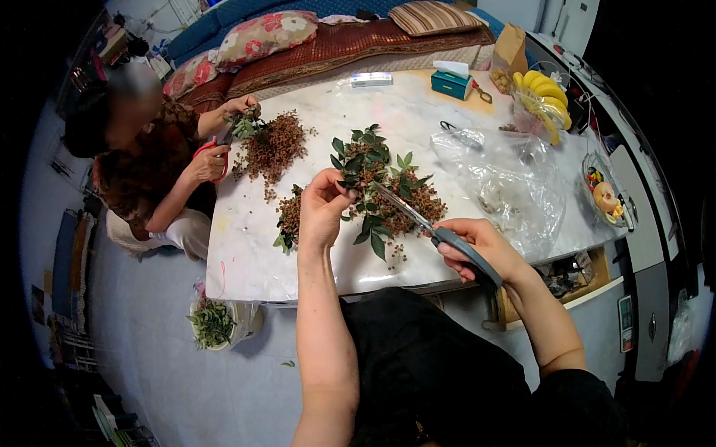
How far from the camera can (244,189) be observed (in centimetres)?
56.1

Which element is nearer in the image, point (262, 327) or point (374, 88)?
point (374, 88)

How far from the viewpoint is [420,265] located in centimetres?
44.4

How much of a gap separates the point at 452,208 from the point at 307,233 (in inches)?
12.64

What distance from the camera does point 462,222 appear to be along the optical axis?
0.281 meters

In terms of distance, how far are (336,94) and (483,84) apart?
1.723ft

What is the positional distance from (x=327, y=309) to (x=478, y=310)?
0.694 m

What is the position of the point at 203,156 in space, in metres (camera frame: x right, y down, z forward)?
(-0.430, -0.197, 0.449)

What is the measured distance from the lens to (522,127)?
1.563 ft

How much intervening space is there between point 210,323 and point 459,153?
97.2 cm

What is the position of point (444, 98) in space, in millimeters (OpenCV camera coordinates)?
(236, -435, 620)

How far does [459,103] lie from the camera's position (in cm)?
60.1

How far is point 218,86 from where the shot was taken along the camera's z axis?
0.924 metres

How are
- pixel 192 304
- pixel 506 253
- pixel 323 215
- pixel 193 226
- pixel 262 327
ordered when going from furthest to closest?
1. pixel 262 327
2. pixel 192 304
3. pixel 193 226
4. pixel 323 215
5. pixel 506 253

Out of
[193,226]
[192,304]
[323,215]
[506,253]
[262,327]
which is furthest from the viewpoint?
[262,327]

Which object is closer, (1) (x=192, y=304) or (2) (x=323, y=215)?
(2) (x=323, y=215)

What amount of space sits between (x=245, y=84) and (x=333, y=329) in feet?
4.207

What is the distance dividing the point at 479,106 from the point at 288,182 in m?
0.617

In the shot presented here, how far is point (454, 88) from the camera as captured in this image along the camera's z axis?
1.882 ft

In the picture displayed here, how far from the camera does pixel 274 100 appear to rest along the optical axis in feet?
2.307

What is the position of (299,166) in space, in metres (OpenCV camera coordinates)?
(-0.188, -0.178, 0.569)

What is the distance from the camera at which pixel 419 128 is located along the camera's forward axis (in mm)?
575
